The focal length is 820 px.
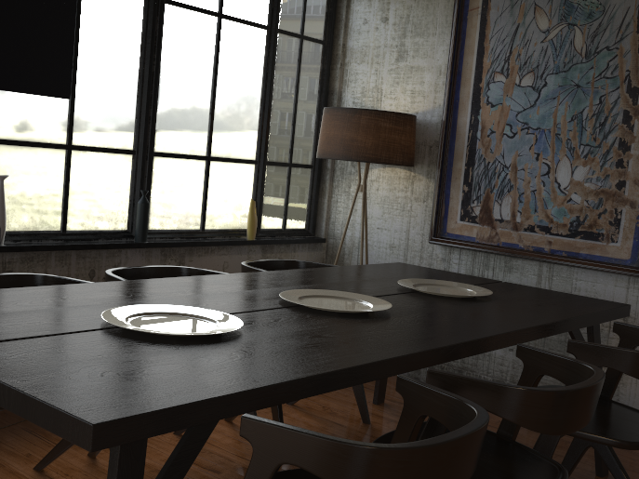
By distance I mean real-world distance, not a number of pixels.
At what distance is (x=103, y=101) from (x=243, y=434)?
3635 millimetres

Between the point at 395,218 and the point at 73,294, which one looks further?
the point at 395,218

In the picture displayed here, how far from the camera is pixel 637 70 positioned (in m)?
5.38

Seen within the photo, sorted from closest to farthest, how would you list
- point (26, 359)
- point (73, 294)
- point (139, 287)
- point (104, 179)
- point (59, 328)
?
1. point (26, 359)
2. point (59, 328)
3. point (73, 294)
4. point (139, 287)
5. point (104, 179)

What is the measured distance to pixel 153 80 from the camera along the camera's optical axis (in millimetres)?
5529

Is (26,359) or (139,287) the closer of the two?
(26,359)

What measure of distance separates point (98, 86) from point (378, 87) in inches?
95.7

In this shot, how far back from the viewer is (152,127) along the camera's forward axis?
557cm

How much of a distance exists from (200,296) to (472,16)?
11.4 feet

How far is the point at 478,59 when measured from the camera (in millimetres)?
6097

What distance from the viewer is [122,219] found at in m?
5.52

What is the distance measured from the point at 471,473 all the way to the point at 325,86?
5.02 metres

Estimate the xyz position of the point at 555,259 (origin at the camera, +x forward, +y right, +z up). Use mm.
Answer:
(5675, 1616, -133)

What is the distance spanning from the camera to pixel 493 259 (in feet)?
20.1

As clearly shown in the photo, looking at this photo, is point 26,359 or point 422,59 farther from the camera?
point 422,59

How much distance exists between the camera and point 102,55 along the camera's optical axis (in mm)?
5229

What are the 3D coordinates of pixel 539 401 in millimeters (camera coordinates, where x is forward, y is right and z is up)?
(2718, 718, -530)

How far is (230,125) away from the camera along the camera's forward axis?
20.3 feet

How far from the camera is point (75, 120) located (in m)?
5.14

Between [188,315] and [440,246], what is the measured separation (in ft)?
11.4

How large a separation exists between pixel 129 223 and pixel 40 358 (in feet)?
10.5

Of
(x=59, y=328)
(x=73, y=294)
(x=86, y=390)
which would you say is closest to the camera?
(x=86, y=390)

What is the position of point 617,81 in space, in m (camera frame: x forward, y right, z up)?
(5.46, 1.96, 1.04)
